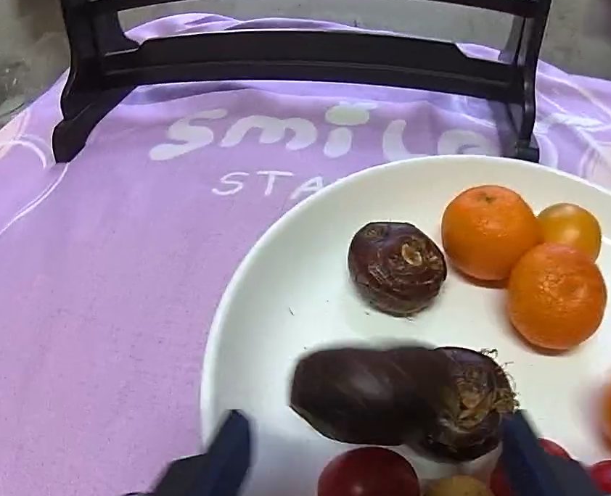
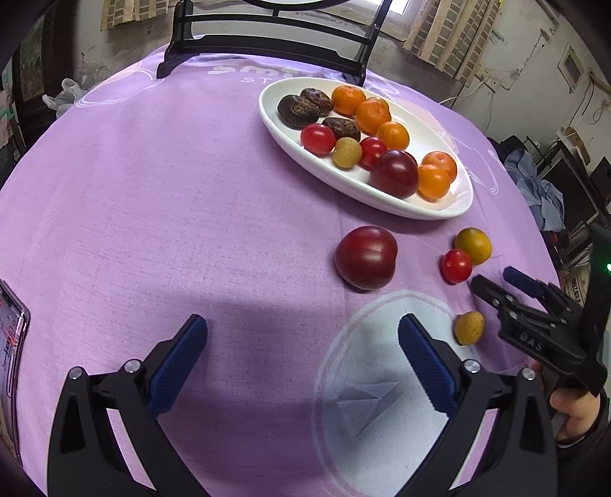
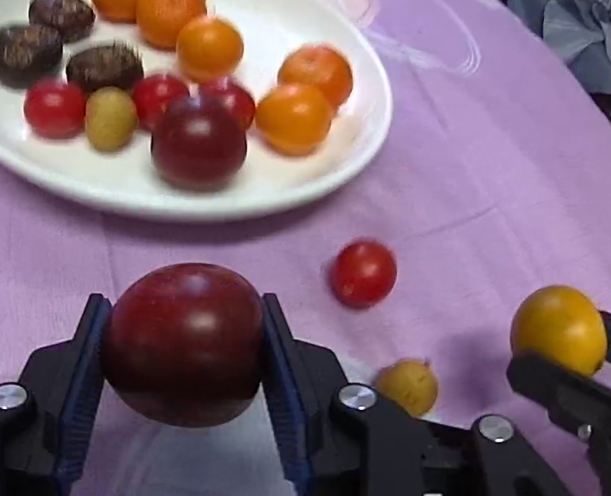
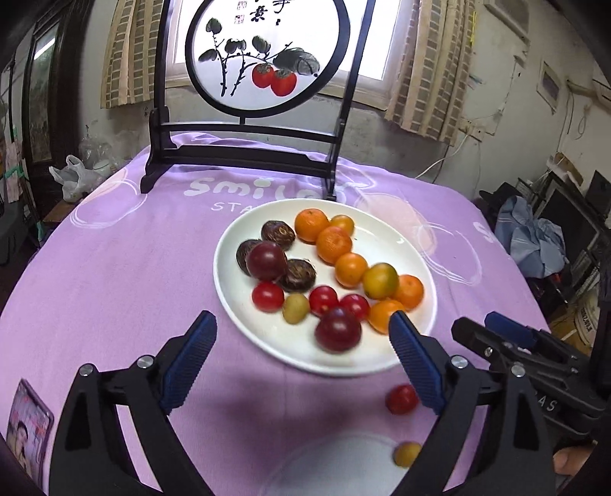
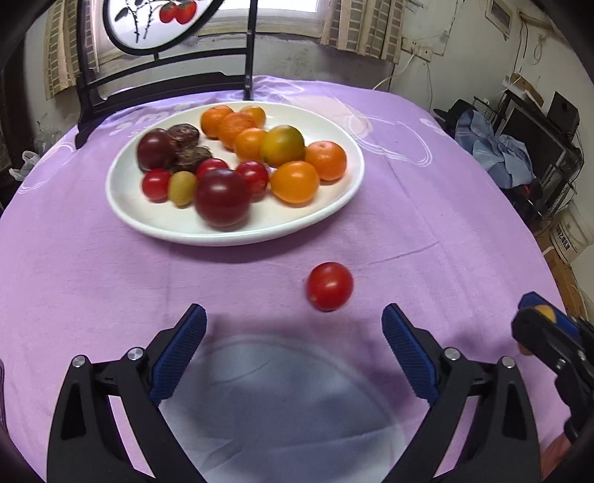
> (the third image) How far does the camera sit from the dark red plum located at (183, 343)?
93mm.
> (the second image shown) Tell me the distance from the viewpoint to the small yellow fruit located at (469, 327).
138mm.
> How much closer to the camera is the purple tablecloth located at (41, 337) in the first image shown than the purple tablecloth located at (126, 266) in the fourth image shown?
37mm.
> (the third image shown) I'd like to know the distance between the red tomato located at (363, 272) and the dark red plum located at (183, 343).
123mm.
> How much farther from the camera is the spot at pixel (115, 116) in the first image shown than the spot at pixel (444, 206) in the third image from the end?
80mm.
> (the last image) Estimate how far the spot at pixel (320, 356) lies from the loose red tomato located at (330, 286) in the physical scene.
44mm.
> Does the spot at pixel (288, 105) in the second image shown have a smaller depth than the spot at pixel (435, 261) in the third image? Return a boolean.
True
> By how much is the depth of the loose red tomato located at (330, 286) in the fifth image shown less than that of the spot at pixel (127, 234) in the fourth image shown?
133mm.
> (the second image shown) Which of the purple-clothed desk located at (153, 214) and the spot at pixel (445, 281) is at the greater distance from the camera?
The spot at pixel (445, 281).
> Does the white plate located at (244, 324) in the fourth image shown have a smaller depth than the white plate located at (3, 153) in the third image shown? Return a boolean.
False
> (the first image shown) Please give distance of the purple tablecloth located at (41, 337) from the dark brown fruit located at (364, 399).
171mm.
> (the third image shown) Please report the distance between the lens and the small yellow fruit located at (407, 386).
182mm.
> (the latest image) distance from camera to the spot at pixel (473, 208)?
234mm.
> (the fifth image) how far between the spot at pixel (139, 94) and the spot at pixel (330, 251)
450mm.
